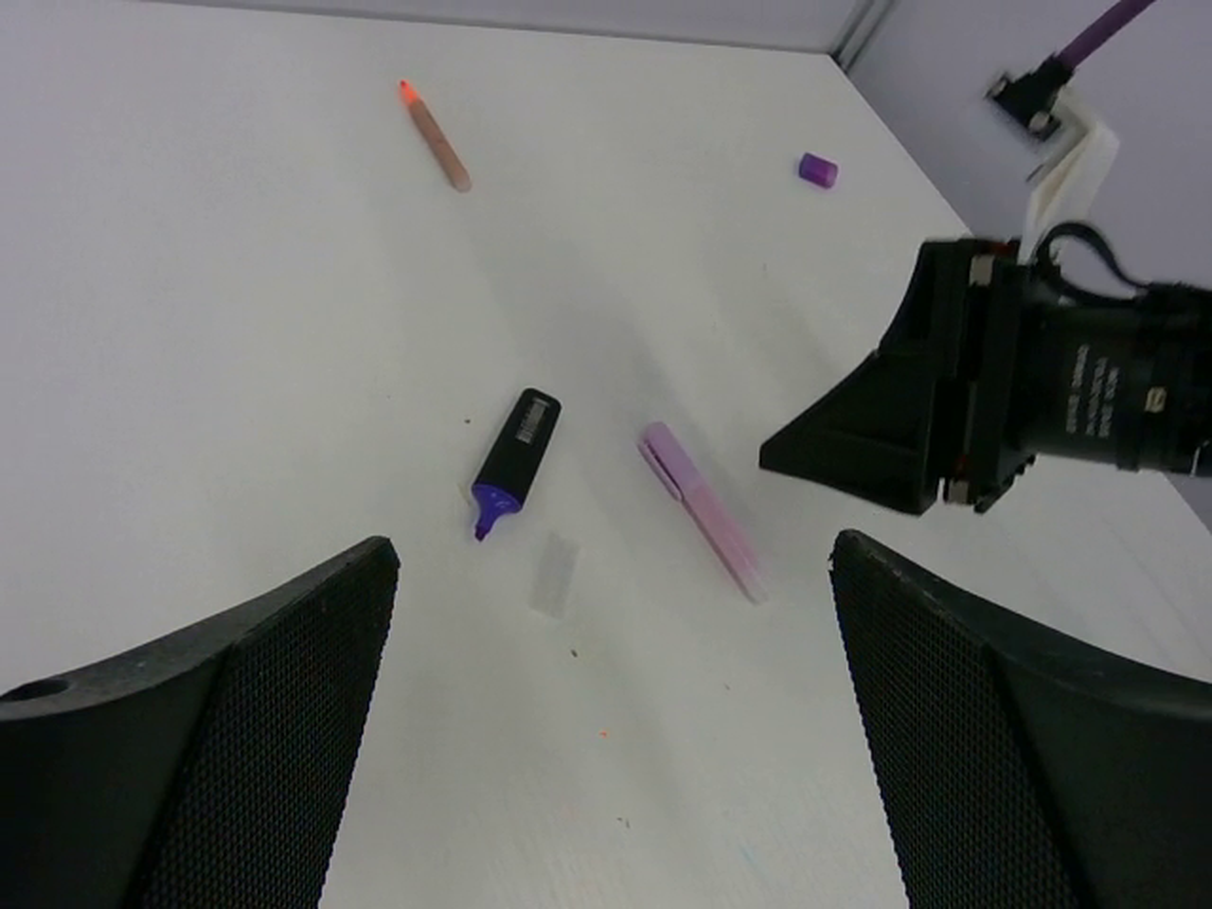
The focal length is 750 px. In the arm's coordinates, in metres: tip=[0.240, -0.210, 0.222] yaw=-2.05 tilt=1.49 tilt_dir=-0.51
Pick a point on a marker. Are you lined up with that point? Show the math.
Marker: pixel (506, 474)
Where the gripper would land if it went straight down: (435, 767)
Gap right in the picture ≈ 0.015 m
Gap up in the picture ≈ 0.138 m
Picture right, in the arm's axes = (cos(yaw), sin(yaw)) = (cos(-2.05), sin(-2.05)) = (-0.461, -0.887)
Picture up, in the arm's axes = (-sin(yaw), cos(yaw)) = (0.887, -0.461)
Move = gap right × picture right + gap up × picture up = 0.015 × (-0.461, -0.887) + 0.138 × (0.887, -0.461) = (0.115, -0.077) m
Goal = tip + move = (0.240, -0.210) + (0.115, -0.077) = (0.355, -0.287) m
Distance to move = √(0.115² + (-0.077)²) = 0.138 m
Lined up (within 0.02 m)? 0.138 ≥ 0.02, so no
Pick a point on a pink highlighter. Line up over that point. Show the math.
Pink highlighter: pixel (663, 453)
Where the gripper would land if it went straight down: (435, 767)
Gap right in the picture ≈ 0.104 m
Gap up in the picture ≈ 0.173 m
Picture right, in the arm's axes = (cos(yaw), sin(yaw)) = (cos(-2.05), sin(-2.05)) = (-0.461, -0.887)
Picture up, in the arm's axes = (-sin(yaw), cos(yaw)) = (0.887, -0.461)
Move = gap right × picture right + gap up × picture up = 0.104 × (-0.461, -0.887) + 0.173 × (0.887, -0.461) = (0.106, -0.172) m
Goal = tip + move = (0.240, -0.210) + (0.106, -0.172) = (0.346, -0.382) m
Distance to move = √(0.106² + (-0.172)²) = 0.202 m
Already lined up (within 0.02 m)? 0.202 ≥ 0.02, so no
